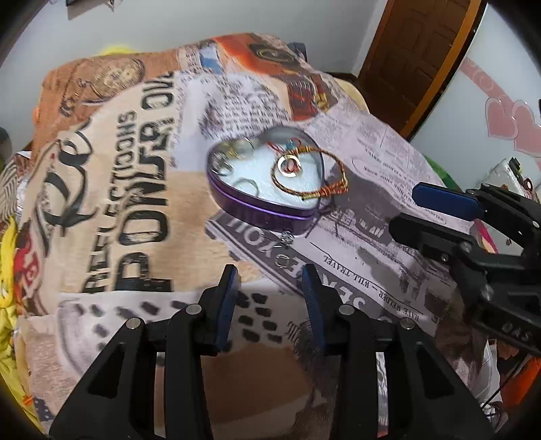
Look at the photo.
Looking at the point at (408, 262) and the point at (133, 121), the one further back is the point at (133, 121).
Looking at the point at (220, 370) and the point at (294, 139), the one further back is the point at (294, 139).
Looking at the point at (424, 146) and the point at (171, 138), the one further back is the point at (424, 146).
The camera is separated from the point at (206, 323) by 73 mm.
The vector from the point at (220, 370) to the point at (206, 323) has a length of 42 mm.
